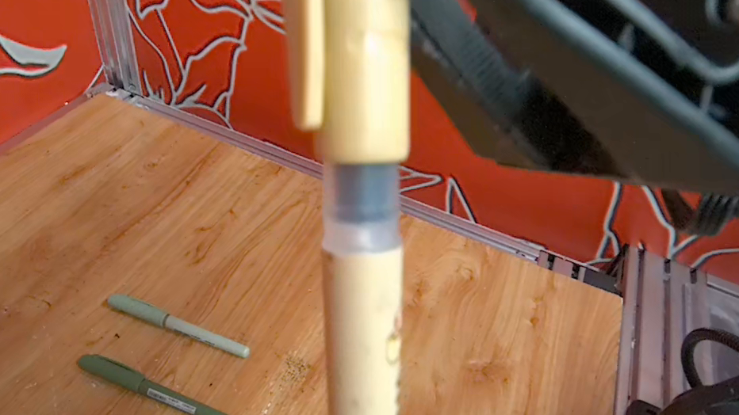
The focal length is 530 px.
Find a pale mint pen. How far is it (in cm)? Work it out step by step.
Pixel: (119, 302)
Edges: (108, 297), (249, 351)
Size in the image = √((249 − 108)² + (351 − 297)²) = 151 px
Physical size ≈ 14.4 cm
Distance = focal length × physical size ÷ size in the image = 530 × 14.4 ÷ 151 = 50.5 cm
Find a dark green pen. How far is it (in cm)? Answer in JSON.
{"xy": [98, 364], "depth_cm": 45.3}
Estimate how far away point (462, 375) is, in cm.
49.4
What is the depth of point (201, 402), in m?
0.446
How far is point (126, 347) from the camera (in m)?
0.474
